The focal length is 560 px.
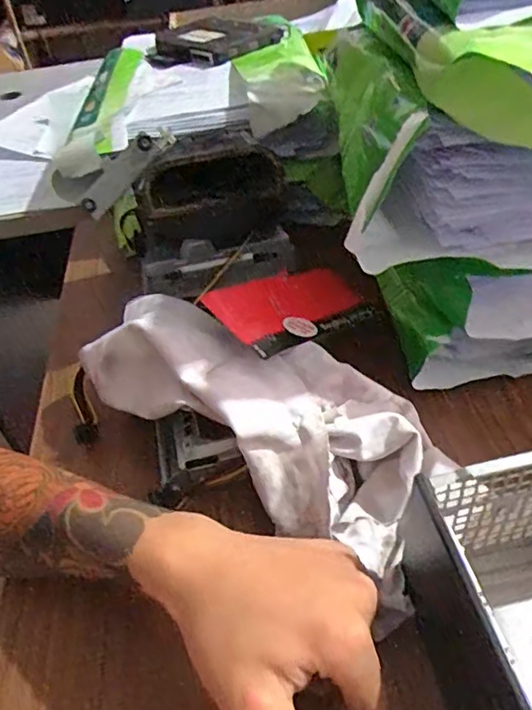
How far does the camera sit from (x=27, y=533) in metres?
0.31

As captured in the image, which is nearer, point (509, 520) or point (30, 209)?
point (509, 520)

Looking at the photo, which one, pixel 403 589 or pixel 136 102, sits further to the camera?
pixel 136 102

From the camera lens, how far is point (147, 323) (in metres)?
0.40

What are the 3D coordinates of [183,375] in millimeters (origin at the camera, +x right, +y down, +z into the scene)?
(-53, 13, 357)

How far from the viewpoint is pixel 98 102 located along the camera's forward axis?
65.6 centimetres

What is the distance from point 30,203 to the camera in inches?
28.53

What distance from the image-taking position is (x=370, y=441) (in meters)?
0.34

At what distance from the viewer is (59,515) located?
303 millimetres

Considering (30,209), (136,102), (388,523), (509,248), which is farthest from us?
(30,209)

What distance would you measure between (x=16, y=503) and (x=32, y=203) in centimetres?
51.5

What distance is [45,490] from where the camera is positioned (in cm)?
32.3

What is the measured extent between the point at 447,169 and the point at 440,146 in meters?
0.02

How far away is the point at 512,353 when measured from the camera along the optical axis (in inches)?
15.61

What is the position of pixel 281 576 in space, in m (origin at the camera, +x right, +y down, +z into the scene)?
(0.007, 0.100, 0.254)

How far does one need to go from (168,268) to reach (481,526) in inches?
12.74

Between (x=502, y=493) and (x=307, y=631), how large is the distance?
0.403 ft

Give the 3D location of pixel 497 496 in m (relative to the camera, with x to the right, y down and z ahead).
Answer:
(0.117, 0.071, 0.284)

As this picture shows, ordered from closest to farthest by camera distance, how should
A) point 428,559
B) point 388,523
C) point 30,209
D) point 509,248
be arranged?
point 428,559, point 388,523, point 509,248, point 30,209

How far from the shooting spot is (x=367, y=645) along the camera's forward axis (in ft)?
0.76

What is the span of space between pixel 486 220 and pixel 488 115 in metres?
0.07

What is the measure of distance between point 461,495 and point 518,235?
0.640 feet
